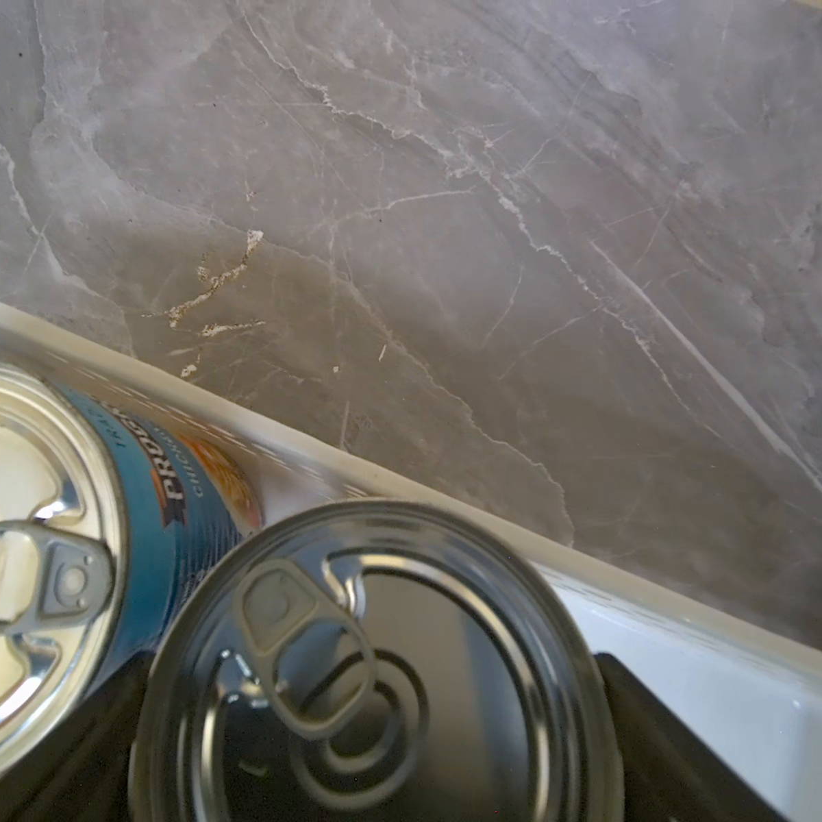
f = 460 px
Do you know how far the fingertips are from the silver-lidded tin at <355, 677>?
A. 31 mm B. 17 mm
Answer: B.
